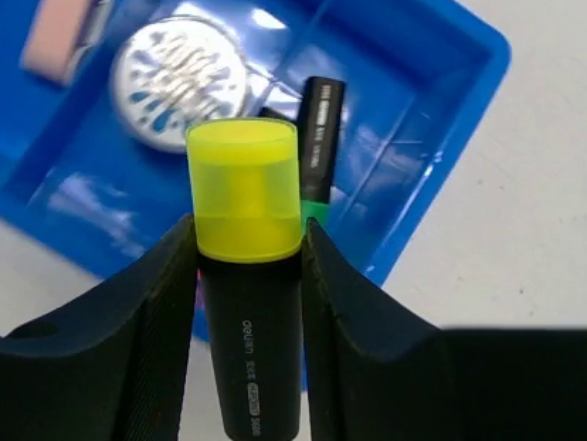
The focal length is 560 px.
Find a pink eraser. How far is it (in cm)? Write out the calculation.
Location: (67, 0)
Endpoints: (38, 10), (83, 25)
Span in pixels = √((83 − 38)² + (25 − 10)²) = 47 px
Actual span ≈ 2.4 cm
Distance from the camera = focal length × actual span ÷ span in pixels = 560 × 2.4 ÷ 47 = 28.6 cm
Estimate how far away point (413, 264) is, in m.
0.349
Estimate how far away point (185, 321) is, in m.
0.107
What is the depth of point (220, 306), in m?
0.144
